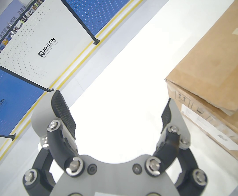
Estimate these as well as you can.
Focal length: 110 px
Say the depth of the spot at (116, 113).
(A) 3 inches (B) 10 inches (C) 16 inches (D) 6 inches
C
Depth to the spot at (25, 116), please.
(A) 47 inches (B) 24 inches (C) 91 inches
C
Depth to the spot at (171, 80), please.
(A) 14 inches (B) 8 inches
B
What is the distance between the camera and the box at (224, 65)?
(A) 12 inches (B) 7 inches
B
